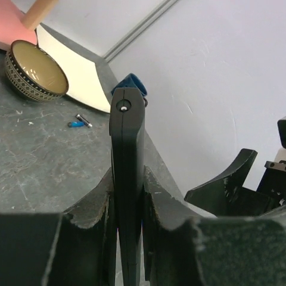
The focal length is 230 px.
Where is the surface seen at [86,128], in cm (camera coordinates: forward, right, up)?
(51.3, -12.6, 3.1)

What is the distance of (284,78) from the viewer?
0.708m

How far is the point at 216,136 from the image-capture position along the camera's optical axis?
0.784 m

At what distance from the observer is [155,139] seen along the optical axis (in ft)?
2.819

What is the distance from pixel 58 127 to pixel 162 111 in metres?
0.488

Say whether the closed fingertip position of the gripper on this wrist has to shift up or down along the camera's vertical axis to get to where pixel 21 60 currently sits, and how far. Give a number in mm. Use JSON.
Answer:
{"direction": "up", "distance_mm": 162}

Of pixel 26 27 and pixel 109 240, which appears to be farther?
pixel 26 27

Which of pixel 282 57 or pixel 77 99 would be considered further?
pixel 282 57

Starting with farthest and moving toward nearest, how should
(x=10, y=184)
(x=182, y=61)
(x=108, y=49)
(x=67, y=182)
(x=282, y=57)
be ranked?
(x=108, y=49) → (x=182, y=61) → (x=282, y=57) → (x=67, y=182) → (x=10, y=184)

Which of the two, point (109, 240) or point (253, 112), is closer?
point (109, 240)

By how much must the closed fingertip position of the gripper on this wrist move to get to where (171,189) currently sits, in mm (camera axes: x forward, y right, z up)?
(579, 95, -125)

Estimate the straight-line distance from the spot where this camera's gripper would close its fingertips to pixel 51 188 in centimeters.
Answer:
23.6

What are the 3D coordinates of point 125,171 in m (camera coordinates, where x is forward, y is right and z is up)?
(0.091, -0.007, -0.011)

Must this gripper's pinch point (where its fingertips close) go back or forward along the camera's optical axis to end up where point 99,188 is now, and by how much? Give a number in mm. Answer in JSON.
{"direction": "back", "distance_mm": 39}

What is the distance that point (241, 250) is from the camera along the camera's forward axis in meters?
0.032

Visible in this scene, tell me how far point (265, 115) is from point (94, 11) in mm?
623

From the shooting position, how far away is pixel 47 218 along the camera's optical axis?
1.32 inches

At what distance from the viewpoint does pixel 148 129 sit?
871mm

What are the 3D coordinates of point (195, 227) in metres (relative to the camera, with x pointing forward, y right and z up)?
(0.037, 0.008, -0.013)

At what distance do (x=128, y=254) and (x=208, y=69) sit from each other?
775 millimetres

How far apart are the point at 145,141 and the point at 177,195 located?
0.203 metres

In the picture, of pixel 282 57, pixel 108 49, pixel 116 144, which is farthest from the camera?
pixel 108 49

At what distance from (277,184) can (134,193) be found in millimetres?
262

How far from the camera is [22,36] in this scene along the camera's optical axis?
45.4 cm

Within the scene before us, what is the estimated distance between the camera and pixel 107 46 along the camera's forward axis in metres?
0.894

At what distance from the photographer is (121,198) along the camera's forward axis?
100 millimetres

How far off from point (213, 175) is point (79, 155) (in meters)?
0.502
